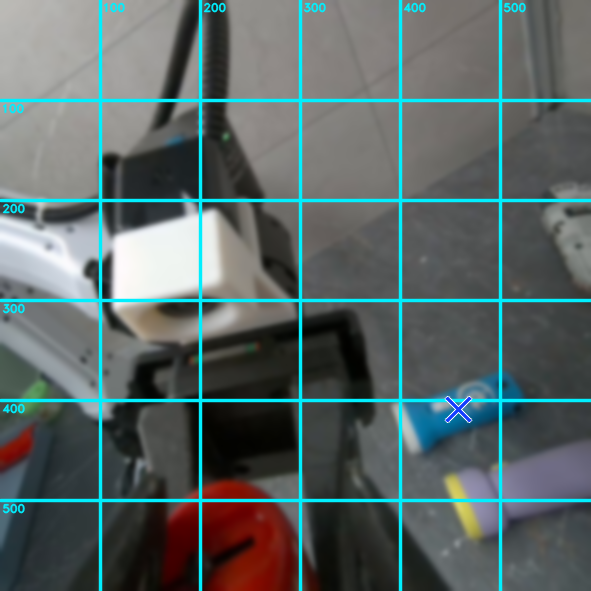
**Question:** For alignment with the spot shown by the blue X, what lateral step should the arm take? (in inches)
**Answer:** 7.3 to the right

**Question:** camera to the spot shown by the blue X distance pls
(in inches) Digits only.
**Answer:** 15.0

